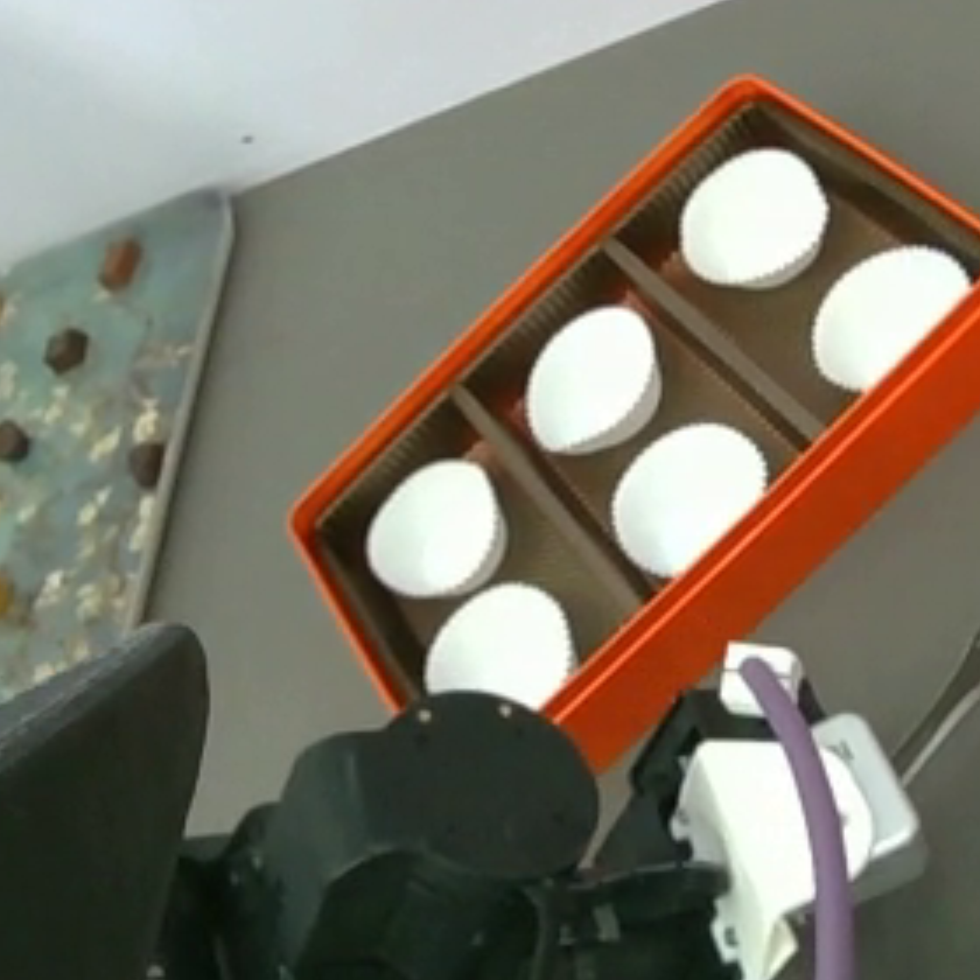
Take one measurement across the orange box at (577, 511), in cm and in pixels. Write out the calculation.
Actual size ~ 32.4 cm
Opposite edges: (386, 698), (917, 180)
Size in pixels = sqrt((917 - 386)**2 + (698 - 180)**2) = 742 px
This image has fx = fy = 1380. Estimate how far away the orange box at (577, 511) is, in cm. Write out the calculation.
Distance from the camera = focal length * actual size / size in pixels = 1380 * 32.4 / 742 = 60.3 cm
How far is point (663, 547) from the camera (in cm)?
58.6
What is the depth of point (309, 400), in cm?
80.4
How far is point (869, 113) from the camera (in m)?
0.695
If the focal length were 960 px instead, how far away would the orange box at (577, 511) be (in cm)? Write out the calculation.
Distance from the camera = focal length * actual size / size in pixels = 960 * 32.4 / 742 = 41.9 cm
